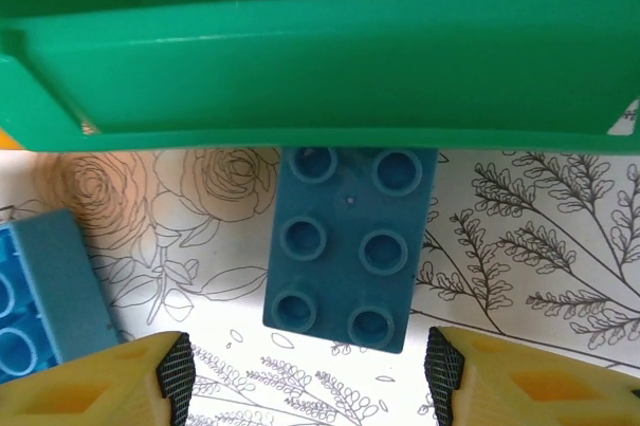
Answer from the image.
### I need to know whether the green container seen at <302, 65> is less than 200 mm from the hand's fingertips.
Yes.

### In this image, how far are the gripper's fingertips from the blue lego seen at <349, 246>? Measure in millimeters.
27 mm.

